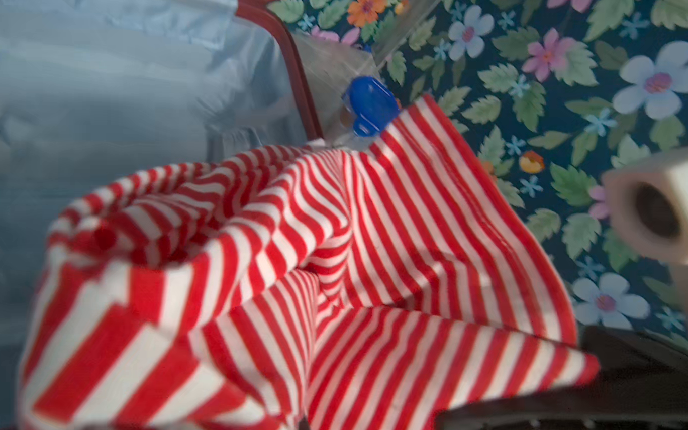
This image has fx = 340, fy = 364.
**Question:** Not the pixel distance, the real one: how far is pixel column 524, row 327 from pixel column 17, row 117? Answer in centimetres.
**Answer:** 46.3 cm

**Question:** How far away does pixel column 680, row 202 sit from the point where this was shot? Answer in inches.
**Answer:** 5.0 in

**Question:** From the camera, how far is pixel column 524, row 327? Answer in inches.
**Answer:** 5.4 in

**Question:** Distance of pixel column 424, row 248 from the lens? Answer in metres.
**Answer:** 0.154 m

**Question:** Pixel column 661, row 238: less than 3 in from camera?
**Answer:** nope

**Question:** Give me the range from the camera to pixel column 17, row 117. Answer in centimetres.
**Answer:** 30.6 cm

